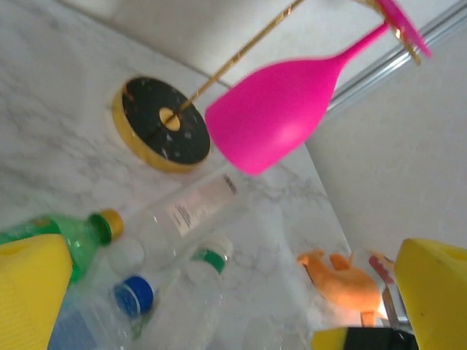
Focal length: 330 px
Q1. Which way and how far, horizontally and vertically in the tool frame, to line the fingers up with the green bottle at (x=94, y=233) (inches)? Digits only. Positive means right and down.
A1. (-4.6, 4.7)

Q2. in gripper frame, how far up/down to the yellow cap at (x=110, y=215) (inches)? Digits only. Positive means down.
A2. 4.6

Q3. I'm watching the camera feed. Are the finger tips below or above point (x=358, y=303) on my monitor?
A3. above

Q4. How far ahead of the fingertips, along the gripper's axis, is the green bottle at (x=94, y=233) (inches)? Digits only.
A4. 5.2

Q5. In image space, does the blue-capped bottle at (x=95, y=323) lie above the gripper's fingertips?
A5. no

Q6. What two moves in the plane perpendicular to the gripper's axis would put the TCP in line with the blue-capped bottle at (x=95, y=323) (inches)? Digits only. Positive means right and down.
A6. (-3.7, 5.5)

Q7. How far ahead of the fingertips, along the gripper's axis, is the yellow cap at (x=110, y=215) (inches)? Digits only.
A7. 5.9

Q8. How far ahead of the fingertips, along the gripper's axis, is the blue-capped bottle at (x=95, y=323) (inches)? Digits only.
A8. 2.6

